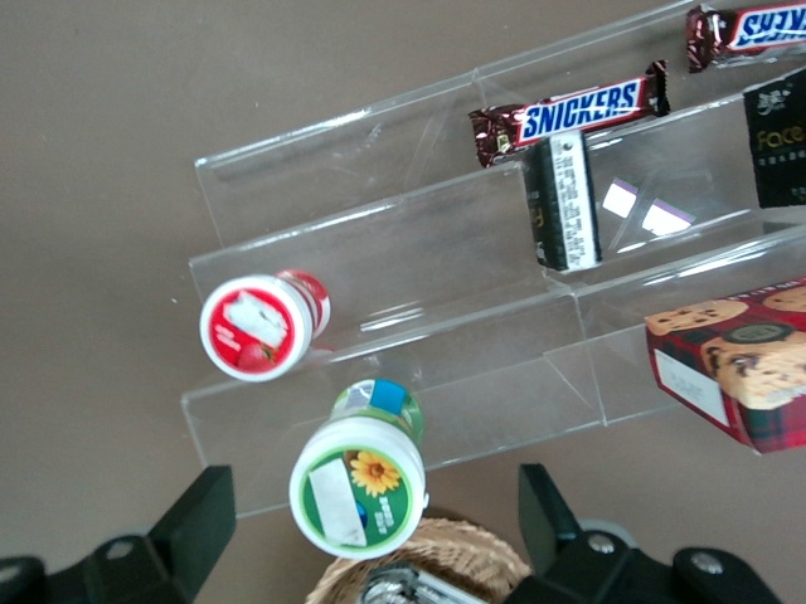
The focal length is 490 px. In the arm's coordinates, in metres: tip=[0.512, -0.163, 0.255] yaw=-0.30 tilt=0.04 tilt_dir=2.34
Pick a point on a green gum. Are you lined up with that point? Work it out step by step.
Green gum: at (359, 485)
Where the gripper would land: (389, 420)
Error right in the image ≈ -0.011 m
Error up in the image ≈ -0.021 m
Image right, in the arm's axes = (cos(yaw), sin(yaw)) = (cos(-0.30), sin(-0.30)) = (0.955, -0.296)
Image up, in the arm's axes = (-sin(yaw), cos(yaw)) = (0.296, 0.955)
Move = error right · image right + error up · image up = -0.011 · (0.955, -0.296) + (-0.021) · (0.296, 0.955) = (-0.017, -0.017) m
Goal = tip + move = (0.512, -0.163) + (-0.017, -0.017) = (0.495, -0.180) m
Distance to move = √((-0.017)² + (-0.017)²) = 0.024 m
Lined up (within 0.02 m)? 0.024 ≥ 0.02, so no
